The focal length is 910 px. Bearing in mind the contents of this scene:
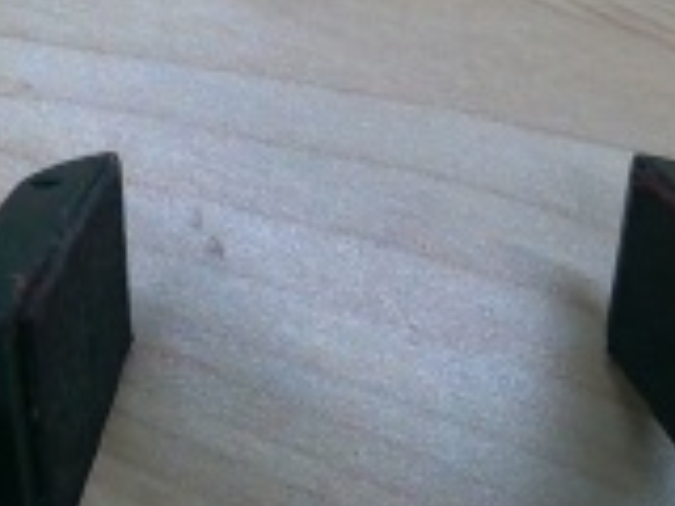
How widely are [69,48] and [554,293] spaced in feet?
0.239

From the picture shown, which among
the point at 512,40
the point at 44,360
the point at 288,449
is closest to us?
the point at 44,360

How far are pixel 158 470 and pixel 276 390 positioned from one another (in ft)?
0.051

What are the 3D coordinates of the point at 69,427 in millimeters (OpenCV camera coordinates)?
(-22, 14, 73)

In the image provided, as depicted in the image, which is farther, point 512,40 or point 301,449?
point 512,40

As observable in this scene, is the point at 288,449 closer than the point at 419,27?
Yes

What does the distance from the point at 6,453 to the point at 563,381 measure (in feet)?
0.214

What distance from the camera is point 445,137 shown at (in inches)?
4.75

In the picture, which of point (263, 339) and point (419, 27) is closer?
point (263, 339)

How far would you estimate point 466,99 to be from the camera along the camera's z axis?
0.123 m

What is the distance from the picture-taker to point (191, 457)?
10.1 cm

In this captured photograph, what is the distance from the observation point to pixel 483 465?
103 mm

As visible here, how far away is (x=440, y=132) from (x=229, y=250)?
3.2 cm

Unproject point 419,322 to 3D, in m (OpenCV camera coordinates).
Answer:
(0.010, 0.008, 0.109)

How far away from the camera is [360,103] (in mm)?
122

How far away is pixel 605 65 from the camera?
0.127 metres

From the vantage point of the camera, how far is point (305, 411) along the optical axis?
0.341ft

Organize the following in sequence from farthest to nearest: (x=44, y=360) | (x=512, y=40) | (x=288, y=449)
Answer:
(x=512, y=40), (x=288, y=449), (x=44, y=360)

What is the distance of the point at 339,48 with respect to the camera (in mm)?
126

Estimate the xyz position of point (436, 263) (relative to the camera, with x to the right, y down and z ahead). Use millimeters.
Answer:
(12, 1, 113)

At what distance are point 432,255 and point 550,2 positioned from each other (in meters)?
0.045

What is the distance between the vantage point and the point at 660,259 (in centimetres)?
8.5

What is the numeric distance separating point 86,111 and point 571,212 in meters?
0.065
